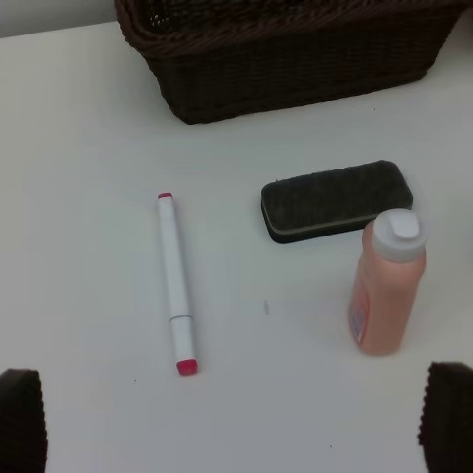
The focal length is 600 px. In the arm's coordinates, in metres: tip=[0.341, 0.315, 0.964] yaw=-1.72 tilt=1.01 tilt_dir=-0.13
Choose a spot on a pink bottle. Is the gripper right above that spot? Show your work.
Pink bottle: pixel (392, 261)
Where the gripper would land: below the image
Offset right in the image ≈ 0.090 m
Offset up in the image ≈ 0.130 m
Image right, in the arm's axes = (cos(yaw), sin(yaw)) = (cos(-1.72), sin(-1.72)) = (-0.149, -0.989)
Image up, in the arm's axes = (-sin(yaw), cos(yaw)) = (0.989, -0.149)
Move = offset right × image right + offset up × image up = 0.090 × (-0.149, -0.989) + 0.130 × (0.989, -0.149) = (0.115, -0.108) m
Goal = tip + move = (0.341, 0.315) + (0.115, -0.108) = (0.456, 0.207) m
Length of the move = √(0.115² + (-0.108)²) = 0.158 m
Lined up (within 0.02 m)? 0.158 ≥ 0.02, so no
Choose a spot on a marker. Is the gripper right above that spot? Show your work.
Marker: pixel (180, 317)
Where the gripper would land: below the image
Offset right in the image ≈ -0.031 m
Offset up in the image ≈ 0.141 m
Image right, in the arm's axes = (cos(yaw), sin(yaw)) = (cos(-1.72), sin(-1.72)) = (-0.149, -0.989)
Image up, in the arm's axes = (-sin(yaw), cos(yaw)) = (0.989, -0.149)
Move = offset right × image right + offset up × image up = -0.031 × (-0.149, -0.989) + 0.141 × (0.989, -0.149) = (0.144, 0.010) m
Goal = tip + move = (0.341, 0.315) + (0.144, 0.010) = (0.485, 0.325) m
Length of the move = √(0.144² + 0.010²) = 0.144 m
Lined up (within 0.02 m)? 0.144 ≥ 0.02, so no
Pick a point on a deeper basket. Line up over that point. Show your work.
Deeper basket: pixel (224, 58)
Where the gripper would land: below the image
Offset right in the image ≈ 0.002 m
Offset up in the image ≈ 0.342 m
Image right, in the arm's axes = (cos(yaw), sin(yaw)) = (cos(-1.72), sin(-1.72)) = (-0.149, -0.989)
Image up, in the arm's axes = (-sin(yaw), cos(yaw)) = (0.989, -0.149)
Move = offset right × image right + offset up × image up = 0.002 × (-0.149, -0.989) + 0.342 × (0.989, -0.149) = (0.338, -0.053) m
Goal = tip + move = (0.341, 0.315) + (0.338, -0.053) = (0.679, 0.262) m
Length of the move = √(0.338² + (-0.053)²) = 0.342 m
Lined up before the move (within 0.02 m)? 0.342 ≥ 0.02, so no
